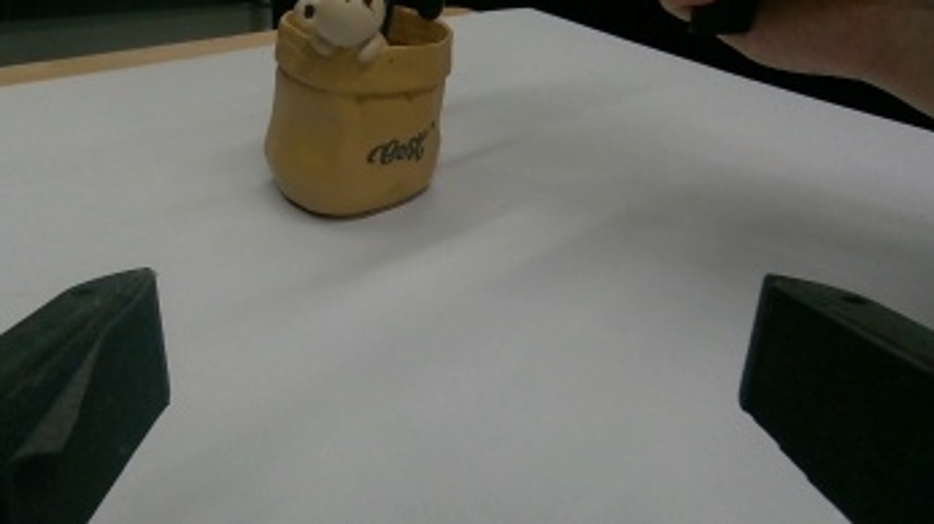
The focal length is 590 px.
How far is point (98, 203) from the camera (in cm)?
26.7
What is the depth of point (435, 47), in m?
0.247
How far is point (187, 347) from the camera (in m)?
0.201
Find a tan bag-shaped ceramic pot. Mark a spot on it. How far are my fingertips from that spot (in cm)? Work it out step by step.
Where the fingertips would meet: pixel (444, 301), depth ≈ 11.4 cm
Tan bag-shaped ceramic pot: pixel (357, 112), depth ≈ 24.2 cm
Ahead = object depth − fingertip depth = 24.2 − 11.4 = 12.8 cm
Right of the fingertips ≈ -2.5 cm
Down from the fingertips ≈ -7.0 cm
Straight-line distance = √(ahead² + right² + down²) = √(12.8² + (-2.5)² + (-7.0)²) = 14.8 cm
